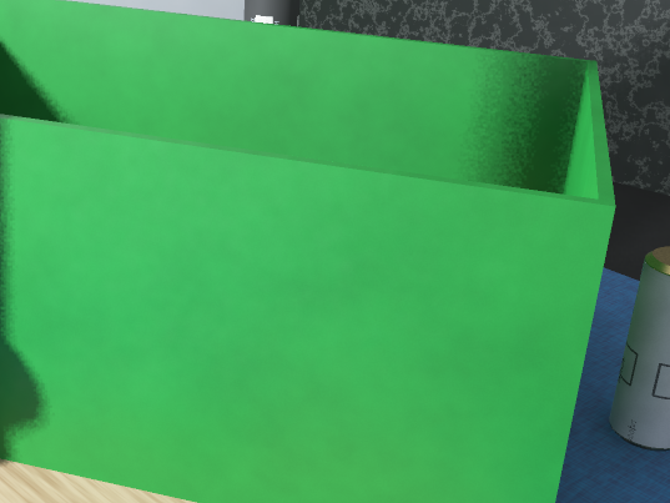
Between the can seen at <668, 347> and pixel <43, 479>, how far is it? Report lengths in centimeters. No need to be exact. 41 centimetres
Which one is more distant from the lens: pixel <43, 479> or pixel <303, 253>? pixel <43, 479>
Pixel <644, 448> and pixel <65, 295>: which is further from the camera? pixel <644, 448>
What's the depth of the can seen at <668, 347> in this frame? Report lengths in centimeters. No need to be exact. 65 centimetres
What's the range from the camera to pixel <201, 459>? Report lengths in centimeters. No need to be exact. 57 centimetres
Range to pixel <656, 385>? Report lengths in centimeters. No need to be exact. 66 centimetres
